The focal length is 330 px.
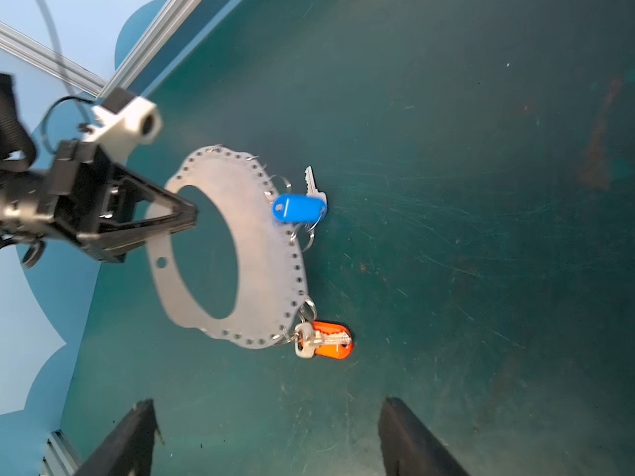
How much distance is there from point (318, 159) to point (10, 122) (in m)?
0.258

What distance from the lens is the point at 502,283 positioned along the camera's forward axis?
0.202 metres

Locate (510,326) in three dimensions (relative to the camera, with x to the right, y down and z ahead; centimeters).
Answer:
(9.8, 4.3, 19.5)

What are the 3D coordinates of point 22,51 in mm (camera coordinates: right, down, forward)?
(-634, -376, 604)

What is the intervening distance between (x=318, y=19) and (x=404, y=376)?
1.146 ft

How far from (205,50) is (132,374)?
0.527 meters

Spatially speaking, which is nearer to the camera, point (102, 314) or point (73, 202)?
point (73, 202)

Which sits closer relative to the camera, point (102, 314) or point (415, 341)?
point (415, 341)

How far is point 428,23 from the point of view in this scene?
276 mm

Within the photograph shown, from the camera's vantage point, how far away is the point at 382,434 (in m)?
0.101

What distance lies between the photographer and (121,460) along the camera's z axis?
7.0 centimetres

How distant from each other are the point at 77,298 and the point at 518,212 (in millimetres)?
794

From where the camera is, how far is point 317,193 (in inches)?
11.93

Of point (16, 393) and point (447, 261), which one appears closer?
point (447, 261)

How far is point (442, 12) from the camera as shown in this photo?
0.885 ft

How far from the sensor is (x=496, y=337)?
0.198 metres

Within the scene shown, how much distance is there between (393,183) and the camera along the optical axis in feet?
0.851

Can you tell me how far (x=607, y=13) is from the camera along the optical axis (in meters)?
0.204

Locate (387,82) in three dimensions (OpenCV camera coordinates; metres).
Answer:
(0.056, -0.122, 0.286)

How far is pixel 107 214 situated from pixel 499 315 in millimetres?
267

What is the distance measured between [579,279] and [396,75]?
18.5cm
